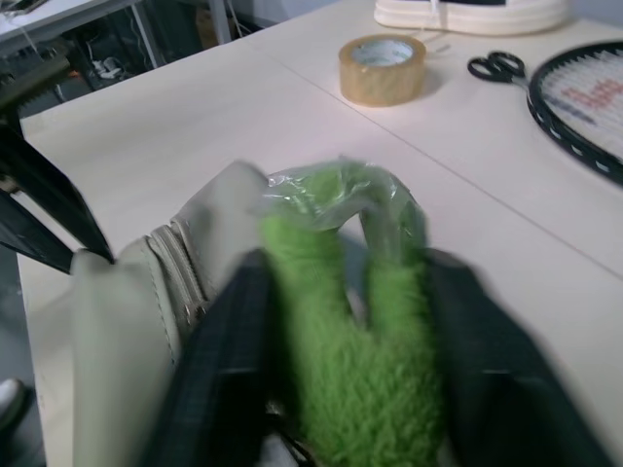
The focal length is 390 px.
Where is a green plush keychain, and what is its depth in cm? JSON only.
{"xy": [360, 388], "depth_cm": 6.3}
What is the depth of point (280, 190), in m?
0.089
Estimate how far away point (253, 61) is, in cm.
59.5
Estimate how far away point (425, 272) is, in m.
0.080
